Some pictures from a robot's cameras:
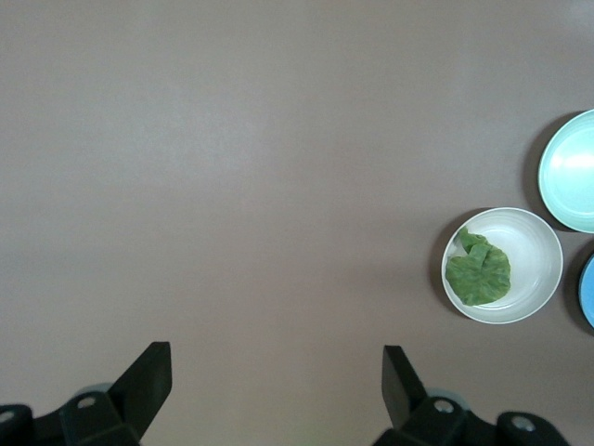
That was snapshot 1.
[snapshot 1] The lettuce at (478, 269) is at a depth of 594 mm.
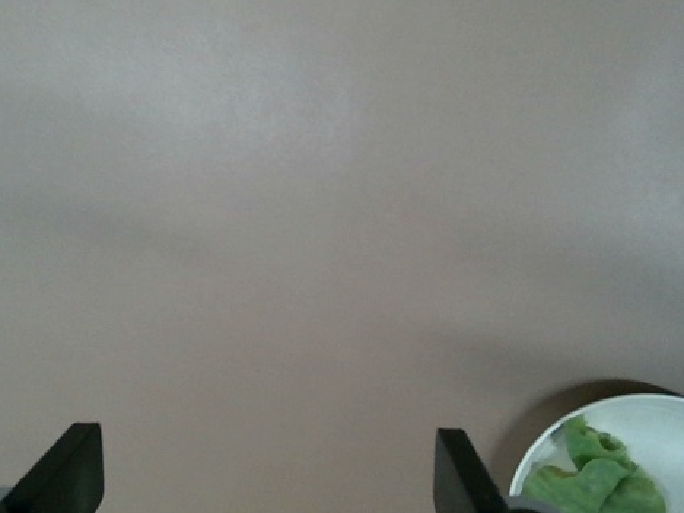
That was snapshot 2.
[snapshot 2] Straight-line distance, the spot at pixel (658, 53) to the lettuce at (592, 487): 322 mm.
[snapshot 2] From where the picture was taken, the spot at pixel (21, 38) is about 462 mm away.
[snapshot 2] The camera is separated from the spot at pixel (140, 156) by 466 mm.
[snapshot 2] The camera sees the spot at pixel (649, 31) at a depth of 410 mm.
